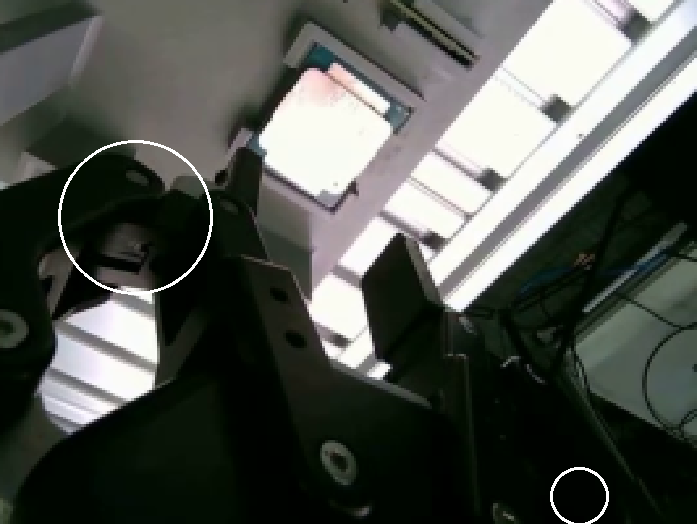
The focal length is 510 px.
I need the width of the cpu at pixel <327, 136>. 4.3 centimetres.
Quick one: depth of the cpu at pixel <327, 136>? 20.2 centimetres.
